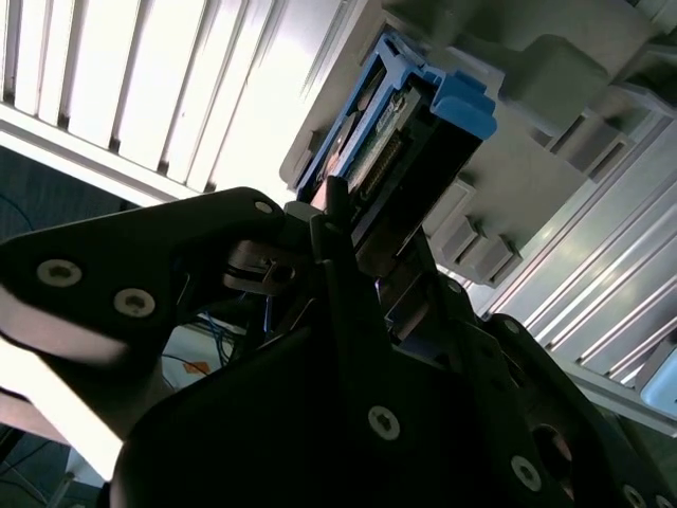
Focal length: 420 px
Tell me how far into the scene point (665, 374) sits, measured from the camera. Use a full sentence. The depth of point (665, 374) is 0.374m.
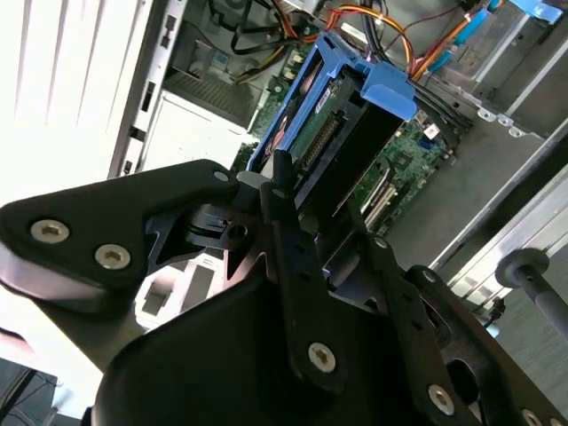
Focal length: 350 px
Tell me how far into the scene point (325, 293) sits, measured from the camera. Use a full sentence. The depth of point (325, 293) is 0.081m.
